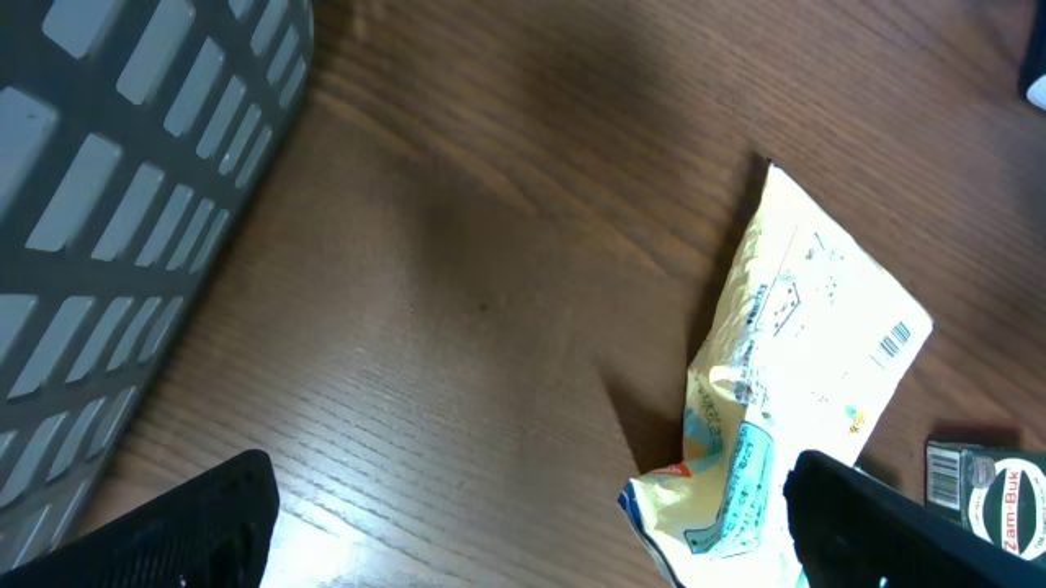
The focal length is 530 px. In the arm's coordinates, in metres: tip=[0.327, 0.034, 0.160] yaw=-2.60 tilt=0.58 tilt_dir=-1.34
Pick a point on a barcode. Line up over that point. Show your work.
Barcode: pixel (942, 459)
Where the gripper would land: (456, 393)
Offset right in the image ≈ 0.276 m
Offset up in the image ≈ -0.040 m
Image right, in the arm's axes = (cos(yaw), sin(yaw)) = (cos(-2.60), sin(-2.60)) = (-0.857, -0.516)
Image up, in the arm's axes = (-sin(yaw), cos(yaw)) = (0.516, -0.857)
Move = offset right × image right + offset up × image up = 0.276 × (-0.857, -0.516) + (-0.040) × (0.516, -0.857) = (-0.257, -0.108) m
Target = tip + move = (0.327, 0.034) + (-0.257, -0.108) = (0.070, -0.074) m
Distance to move = √((-0.257)² + (-0.108)²) = 0.279 m
Lined up already (within 0.02 m)? 0.279 ≥ 0.02, so no
